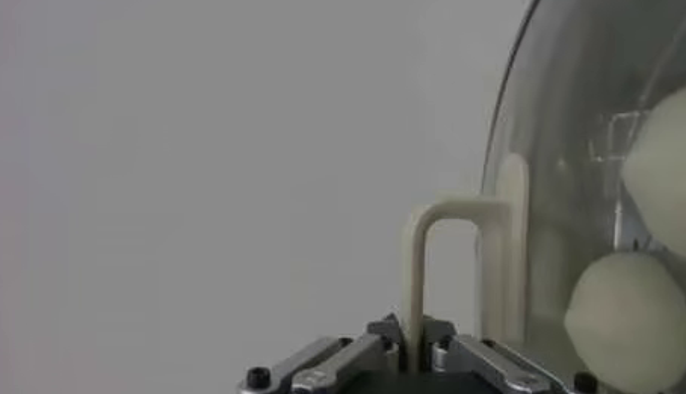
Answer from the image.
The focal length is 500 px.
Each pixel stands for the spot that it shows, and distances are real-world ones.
How far would I have to move to get from the spot at (40, 92) to the spot at (106, 367) in a straight line? Reply in plain English.
Somewhere around 10.4in.
For this image, determine the depth of the spot at (106, 367). Reply in plain English.
Its depth is about 18.6in.
Tell me the distance between the camera and the spot at (166, 135). Reply in plain English.
It's about 19.2in away.
What's the depth to the spot at (38, 145)? Reply in plain English.
Approximately 19.3in.
Give me the range from the camera to the spot at (76, 293). Reply in plain English.
Looks like 18.8in.
Give me the depth of the spot at (40, 92). Reply in plain English.
I'd say 19.4in.
